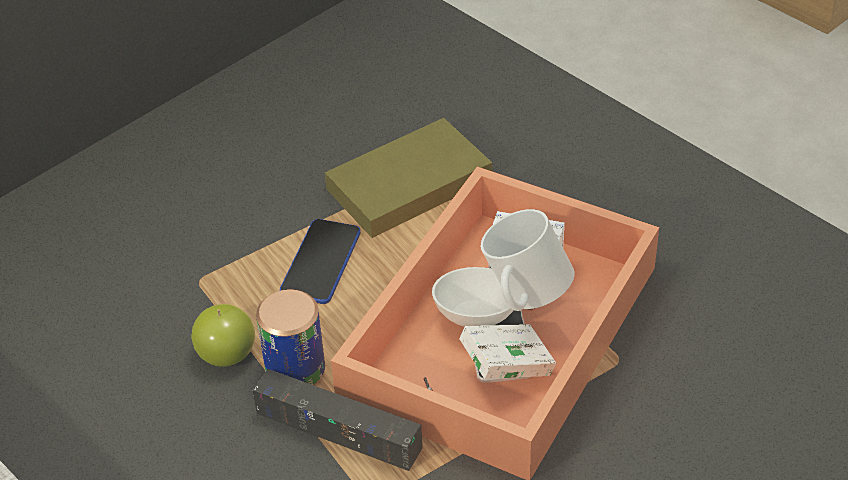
The phone at [321, 259] is at a depth of 1.91 m.
The straight-line distance between the spot at [8, 49] and the box at [405, 176] is 0.55 m.
From the spot at [787, 173] to the phone at [321, 259] it is 1.34 m.
The box at [405, 176] lies at roughly 1.98 m from the camera.
Judging by eye, the spot at [430, 316] is 1.84 m from the camera.
The depth of the spot at [8, 49] is 1.91 m.
